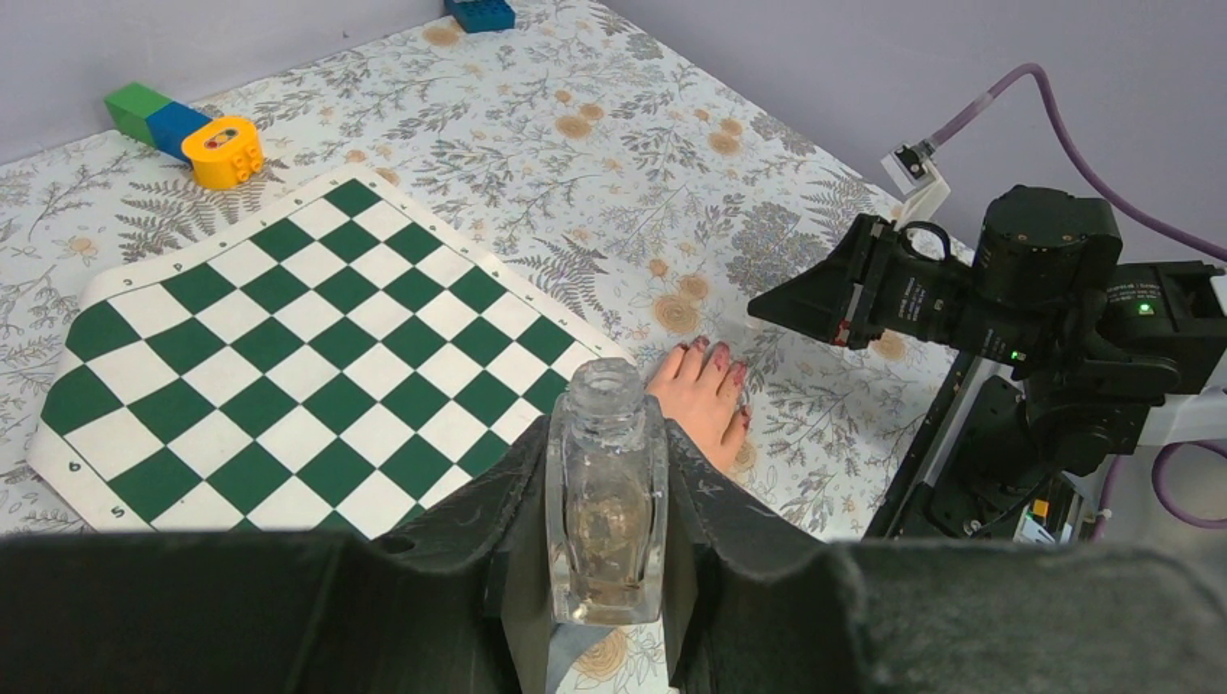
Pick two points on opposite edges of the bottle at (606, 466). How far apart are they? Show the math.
Real size ≈ 4.7 cm
Opposite edges: (606, 359), (606, 625)
Size in pixels = 625 - 359 = 266 px
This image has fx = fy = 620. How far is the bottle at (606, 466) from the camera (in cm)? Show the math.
Depth = focal length * real size / size in pixels = 620 * 4.7 / 266 = 11.0 cm
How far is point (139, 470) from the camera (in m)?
0.39
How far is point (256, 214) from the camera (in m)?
0.52
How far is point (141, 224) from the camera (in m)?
0.49
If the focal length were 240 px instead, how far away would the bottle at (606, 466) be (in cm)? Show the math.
Depth = focal length * real size / size in pixels = 240 * 4.7 / 266 = 4.2 cm
